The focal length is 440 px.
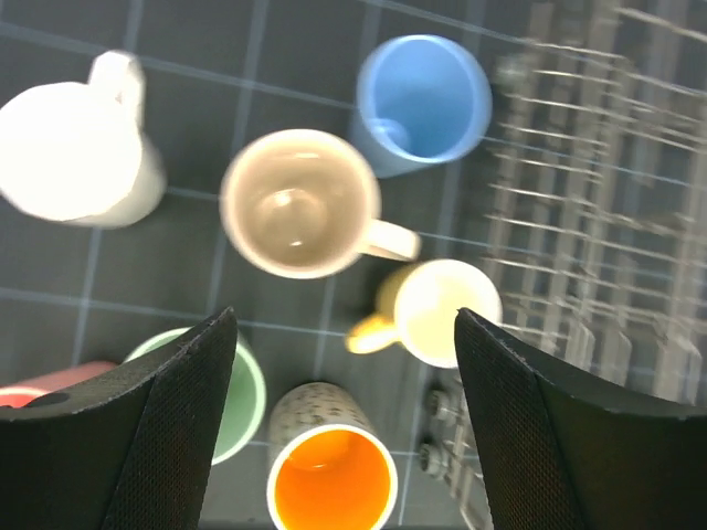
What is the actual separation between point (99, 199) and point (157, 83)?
0.549 ft

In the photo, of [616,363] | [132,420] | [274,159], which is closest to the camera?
[132,420]

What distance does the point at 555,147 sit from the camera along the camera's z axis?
17.67 inches

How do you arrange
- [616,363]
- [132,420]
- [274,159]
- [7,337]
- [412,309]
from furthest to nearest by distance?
[616,363]
[7,337]
[412,309]
[274,159]
[132,420]

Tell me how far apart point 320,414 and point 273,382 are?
10.0 centimetres

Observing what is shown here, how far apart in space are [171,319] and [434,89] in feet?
0.965

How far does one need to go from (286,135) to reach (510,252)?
279mm

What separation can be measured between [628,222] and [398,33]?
1.047ft

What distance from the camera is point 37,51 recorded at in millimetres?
363

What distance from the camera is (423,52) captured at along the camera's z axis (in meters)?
0.306

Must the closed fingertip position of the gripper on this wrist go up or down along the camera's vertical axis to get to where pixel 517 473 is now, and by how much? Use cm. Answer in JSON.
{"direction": "down", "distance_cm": 2.7}

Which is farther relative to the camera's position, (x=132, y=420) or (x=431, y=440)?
(x=431, y=440)

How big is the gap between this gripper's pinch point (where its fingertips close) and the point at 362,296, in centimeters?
26.8

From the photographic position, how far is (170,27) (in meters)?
0.383

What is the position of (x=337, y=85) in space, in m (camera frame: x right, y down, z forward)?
(-0.016, -0.174, 0.412)

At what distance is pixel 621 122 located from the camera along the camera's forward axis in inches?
18.46

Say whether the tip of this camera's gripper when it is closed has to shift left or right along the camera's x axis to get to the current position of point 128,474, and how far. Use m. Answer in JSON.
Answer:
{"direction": "left", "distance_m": 0.037}

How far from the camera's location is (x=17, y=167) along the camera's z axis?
258 millimetres

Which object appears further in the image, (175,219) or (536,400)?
(175,219)

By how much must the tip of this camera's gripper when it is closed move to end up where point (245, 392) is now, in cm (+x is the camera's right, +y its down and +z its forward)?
(-7.3, 6.9, 15.3)

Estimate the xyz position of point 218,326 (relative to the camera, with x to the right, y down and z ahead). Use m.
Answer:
(-0.040, 0.017, 0.128)

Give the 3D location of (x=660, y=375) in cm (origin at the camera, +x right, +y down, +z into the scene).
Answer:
(34.3, 12.2, 48.2)

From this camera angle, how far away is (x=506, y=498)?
0.335ft

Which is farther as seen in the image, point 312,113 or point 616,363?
point 616,363

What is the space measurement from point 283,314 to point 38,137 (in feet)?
0.740

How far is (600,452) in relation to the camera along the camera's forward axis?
64 millimetres

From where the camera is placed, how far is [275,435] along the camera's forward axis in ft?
1.050
